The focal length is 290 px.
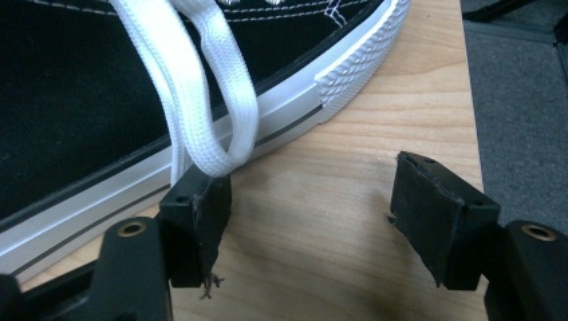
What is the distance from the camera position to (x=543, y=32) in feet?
3.326

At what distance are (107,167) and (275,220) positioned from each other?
77 millimetres

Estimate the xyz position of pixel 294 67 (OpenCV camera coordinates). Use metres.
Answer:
(0.005, -0.040, 0.126)

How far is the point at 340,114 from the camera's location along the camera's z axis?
0.519 feet

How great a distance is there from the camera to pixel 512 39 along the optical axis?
3.305 feet

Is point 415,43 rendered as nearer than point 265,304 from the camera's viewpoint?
No

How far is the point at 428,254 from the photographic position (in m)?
0.081

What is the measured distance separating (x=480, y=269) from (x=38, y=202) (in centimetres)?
15.7

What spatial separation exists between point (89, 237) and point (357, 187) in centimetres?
13.2

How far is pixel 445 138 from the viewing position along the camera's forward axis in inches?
5.86

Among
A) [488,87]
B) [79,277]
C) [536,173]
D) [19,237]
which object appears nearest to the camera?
[79,277]

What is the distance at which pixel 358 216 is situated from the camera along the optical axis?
0.448ft

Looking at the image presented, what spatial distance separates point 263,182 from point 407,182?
73mm

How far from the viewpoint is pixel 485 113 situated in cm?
87.0

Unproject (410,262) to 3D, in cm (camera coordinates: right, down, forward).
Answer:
(5.6, 4.5, 12.7)

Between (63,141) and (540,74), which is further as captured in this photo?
(540,74)

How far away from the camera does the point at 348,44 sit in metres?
0.129
